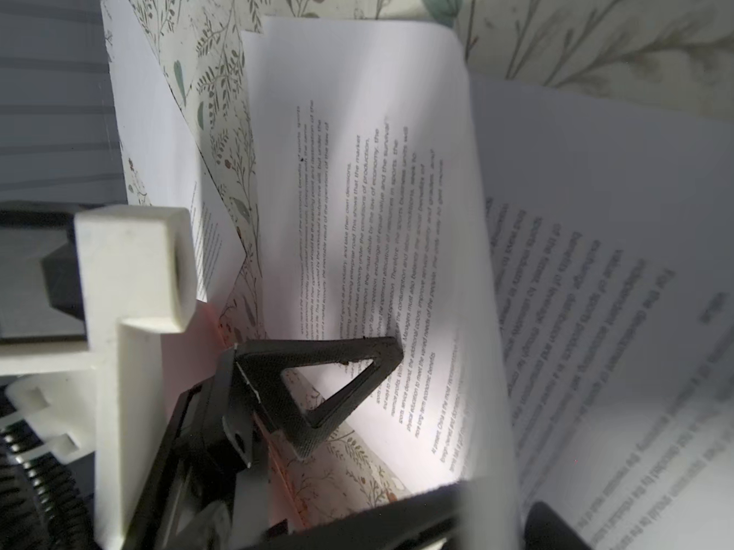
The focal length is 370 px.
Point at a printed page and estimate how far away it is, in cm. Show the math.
Location: (374, 252)
Edge pixels: (346, 22), (399, 478)
Size in the image = √((399 - 346)² + (478 - 22)²) = 459 px
Physical size ≈ 23.2 cm
Depth = focal length × physical size / size in the image = 370 × 23.2 / 459 = 18.7 cm
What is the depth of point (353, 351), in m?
0.185
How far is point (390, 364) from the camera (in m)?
0.194
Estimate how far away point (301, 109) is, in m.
0.196
